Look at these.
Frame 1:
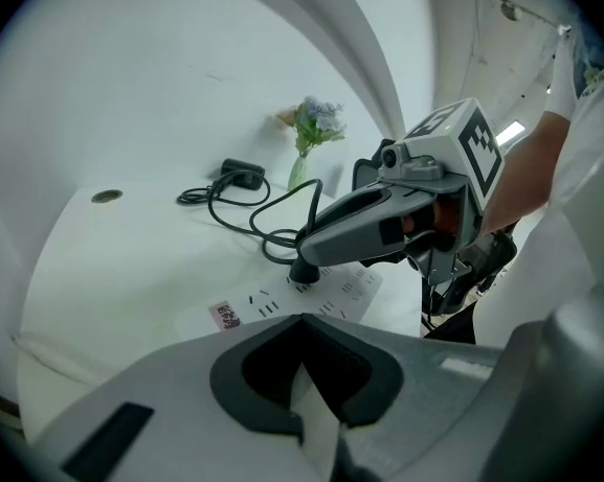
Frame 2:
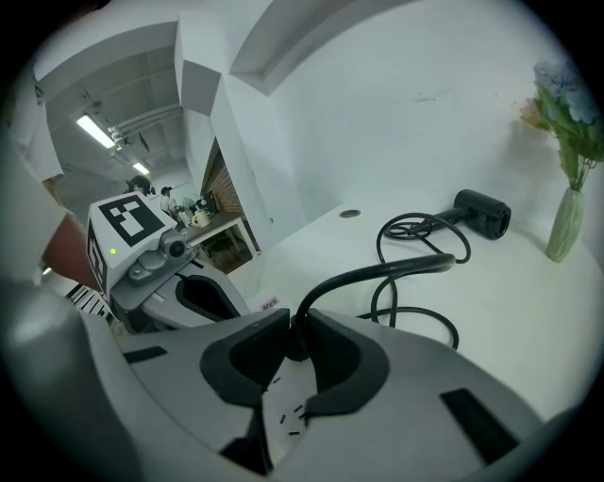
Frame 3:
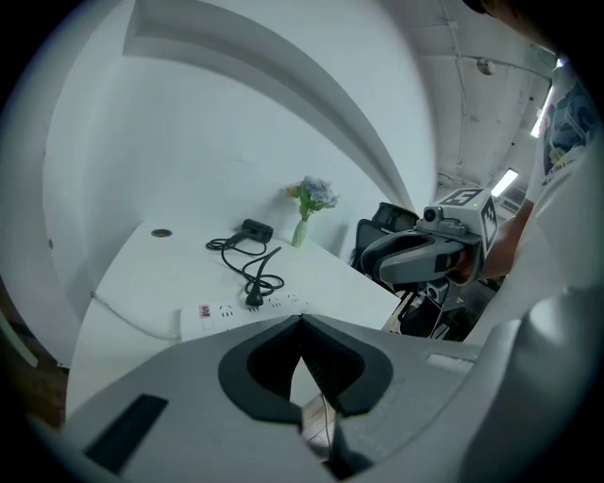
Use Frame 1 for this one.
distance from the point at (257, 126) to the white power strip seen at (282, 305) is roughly 55 cm
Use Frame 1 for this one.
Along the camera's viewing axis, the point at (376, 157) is 87 cm out.
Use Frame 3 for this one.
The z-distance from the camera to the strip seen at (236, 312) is 19 cm.
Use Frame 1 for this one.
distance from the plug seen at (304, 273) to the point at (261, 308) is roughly 5 cm
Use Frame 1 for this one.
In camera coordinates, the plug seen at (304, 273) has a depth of 14 cm.
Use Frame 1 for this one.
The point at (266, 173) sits 59 cm from the camera.
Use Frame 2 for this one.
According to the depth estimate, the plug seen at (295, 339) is 10 cm from the camera.
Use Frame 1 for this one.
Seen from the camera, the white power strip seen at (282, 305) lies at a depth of 13 cm.
